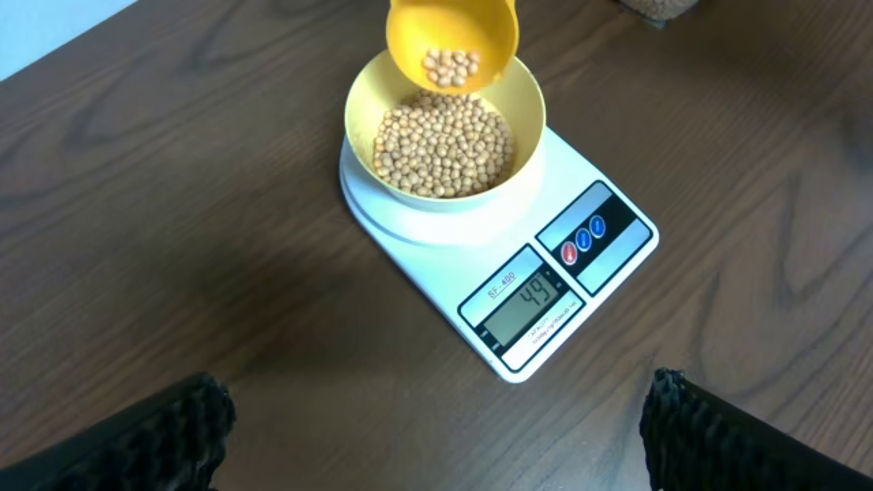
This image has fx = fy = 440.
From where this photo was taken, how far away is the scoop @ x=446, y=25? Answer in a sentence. From where the picture was taken, the scoop @ x=446, y=25 is about 223 millimeters away.
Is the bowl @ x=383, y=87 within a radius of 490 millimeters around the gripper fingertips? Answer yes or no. yes
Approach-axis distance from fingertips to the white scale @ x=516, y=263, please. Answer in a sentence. Along where the gripper points, the separation between its tips and the white scale is 187 millimeters.
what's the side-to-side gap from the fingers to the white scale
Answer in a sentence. The lateral shift required before the jaws line up with the white scale is 51 millimeters to the right.
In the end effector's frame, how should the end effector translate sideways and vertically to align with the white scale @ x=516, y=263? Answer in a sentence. To line the gripper up with the white scale @ x=516, y=263 in its own frame, it should move 51 millimeters to the right and 67 millimeters down.
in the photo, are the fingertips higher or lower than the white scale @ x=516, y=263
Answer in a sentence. In the photo, the fingertips appear lower than the white scale @ x=516, y=263.
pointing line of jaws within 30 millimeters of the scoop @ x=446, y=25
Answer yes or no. no
